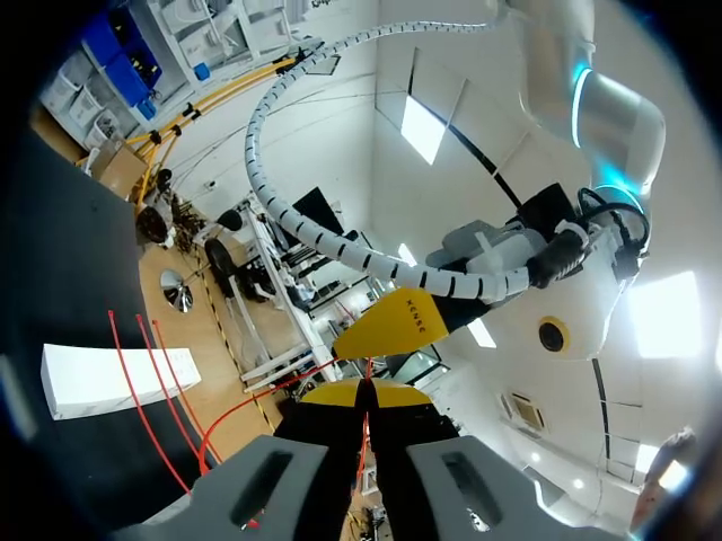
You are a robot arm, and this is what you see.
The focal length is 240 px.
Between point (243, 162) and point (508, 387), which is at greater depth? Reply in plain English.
Comparing point (243, 162) with point (508, 387), the object at greater depth is point (508, 387).

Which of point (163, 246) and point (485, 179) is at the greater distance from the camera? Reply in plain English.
Of the pair point (163, 246) and point (485, 179), the one farther out is point (485, 179).

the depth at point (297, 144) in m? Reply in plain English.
The camera sees point (297, 144) at a depth of 2.50 metres.

